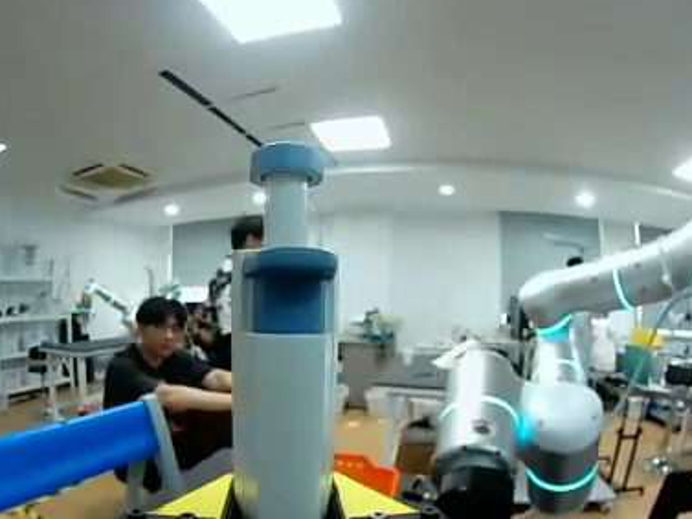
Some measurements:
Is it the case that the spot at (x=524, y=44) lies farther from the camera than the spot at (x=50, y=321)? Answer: No
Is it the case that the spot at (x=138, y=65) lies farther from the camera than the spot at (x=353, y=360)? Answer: No
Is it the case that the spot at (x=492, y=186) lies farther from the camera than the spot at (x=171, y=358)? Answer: Yes
